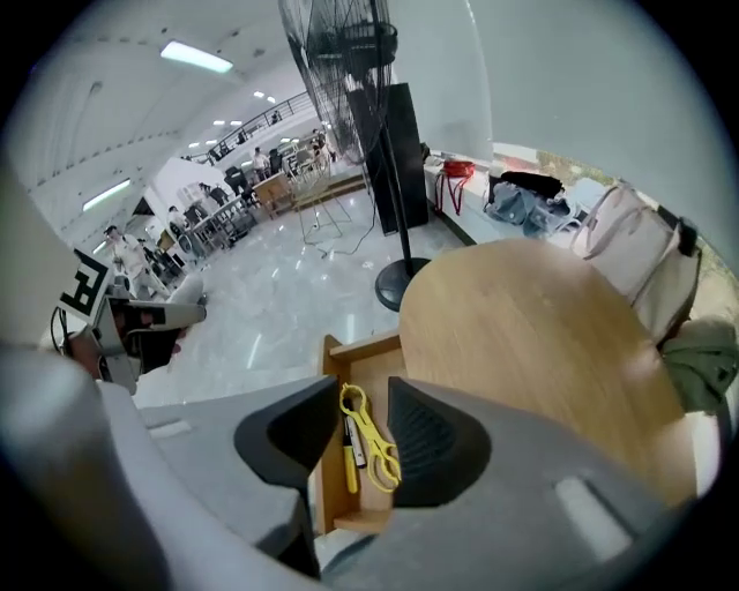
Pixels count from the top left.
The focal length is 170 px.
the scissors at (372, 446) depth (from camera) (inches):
10
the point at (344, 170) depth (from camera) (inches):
117
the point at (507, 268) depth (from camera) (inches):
12
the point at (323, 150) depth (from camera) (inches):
132
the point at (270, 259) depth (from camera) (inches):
71
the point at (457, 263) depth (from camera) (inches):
14
